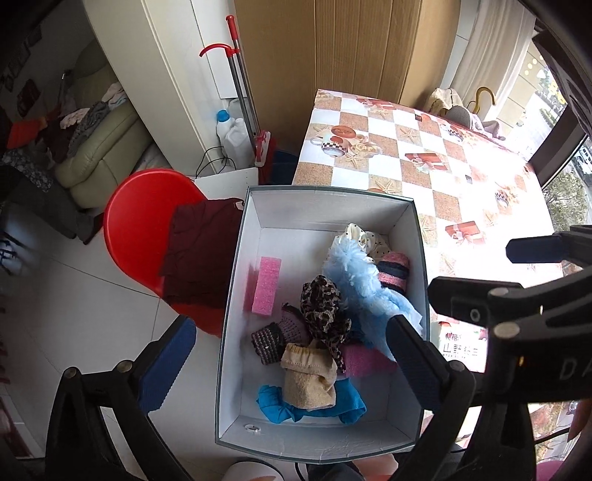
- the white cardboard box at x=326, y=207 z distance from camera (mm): 284
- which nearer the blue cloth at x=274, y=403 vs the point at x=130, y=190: blue cloth at x=274, y=403
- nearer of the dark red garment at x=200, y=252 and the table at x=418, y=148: table
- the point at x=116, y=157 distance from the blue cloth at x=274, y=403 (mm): 1194
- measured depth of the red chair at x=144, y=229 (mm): 505
